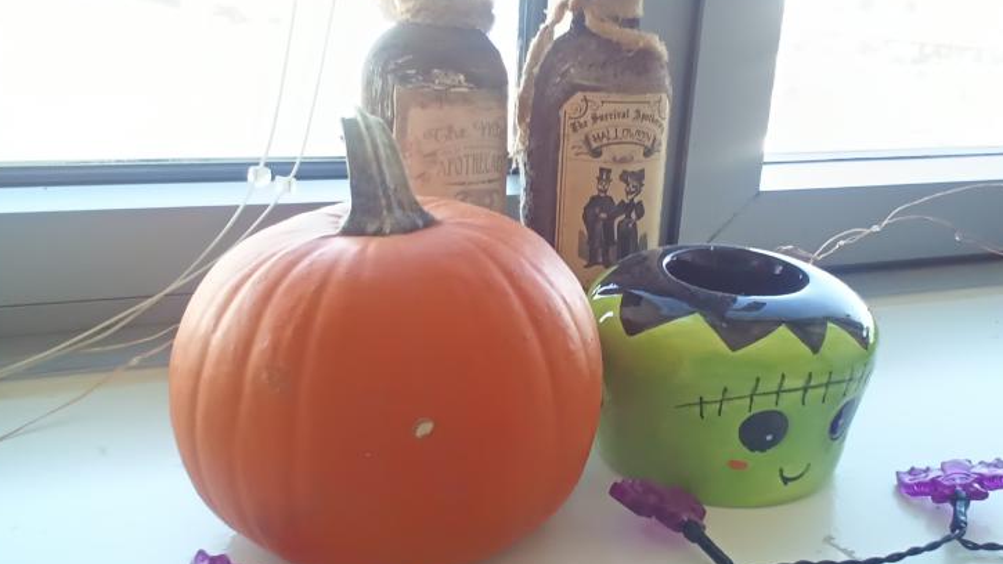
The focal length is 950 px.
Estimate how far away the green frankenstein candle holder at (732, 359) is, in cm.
46.5
